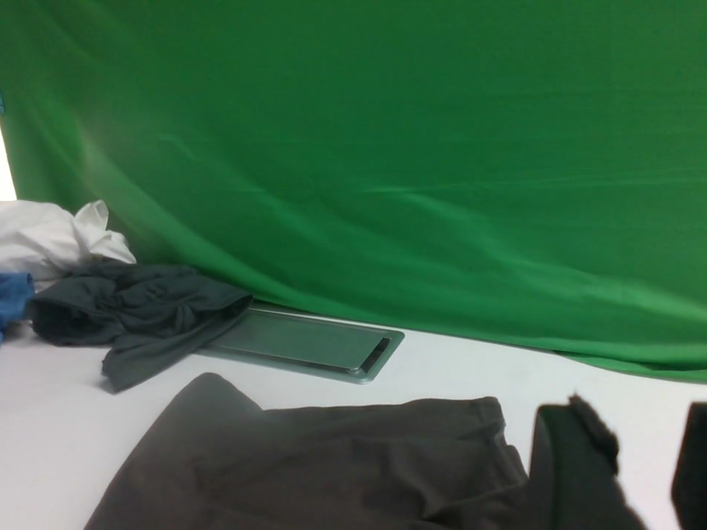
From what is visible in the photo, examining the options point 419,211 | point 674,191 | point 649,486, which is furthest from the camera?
point 419,211

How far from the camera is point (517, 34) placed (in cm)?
63.5

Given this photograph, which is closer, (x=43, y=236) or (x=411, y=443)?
(x=411, y=443)

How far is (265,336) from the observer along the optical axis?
0.80 meters

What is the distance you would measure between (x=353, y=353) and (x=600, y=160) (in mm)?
328

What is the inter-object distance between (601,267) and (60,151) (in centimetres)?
73.1

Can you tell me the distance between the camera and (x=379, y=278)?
2.611 ft

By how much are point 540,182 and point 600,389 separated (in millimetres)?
217

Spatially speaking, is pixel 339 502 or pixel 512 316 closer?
pixel 339 502

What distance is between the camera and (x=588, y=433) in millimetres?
95

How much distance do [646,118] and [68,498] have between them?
612 millimetres

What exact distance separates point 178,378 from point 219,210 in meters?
0.23

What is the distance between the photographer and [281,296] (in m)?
0.86

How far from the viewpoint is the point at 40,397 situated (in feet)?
2.38

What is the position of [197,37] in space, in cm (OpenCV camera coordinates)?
(-18.2, -26.5, 79.5)

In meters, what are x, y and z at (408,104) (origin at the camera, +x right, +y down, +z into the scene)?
(0.058, -0.170, 0.709)

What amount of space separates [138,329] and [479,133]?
45.2 centimetres

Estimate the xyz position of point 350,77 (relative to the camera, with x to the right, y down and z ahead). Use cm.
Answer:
(-0.3, -20.3, 72.8)

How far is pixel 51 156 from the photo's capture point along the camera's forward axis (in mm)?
960

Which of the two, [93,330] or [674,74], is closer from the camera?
[674,74]

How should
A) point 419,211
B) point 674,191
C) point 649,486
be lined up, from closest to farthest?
point 649,486 < point 674,191 < point 419,211

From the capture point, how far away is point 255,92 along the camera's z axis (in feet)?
2.58

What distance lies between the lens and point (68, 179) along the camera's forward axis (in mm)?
961
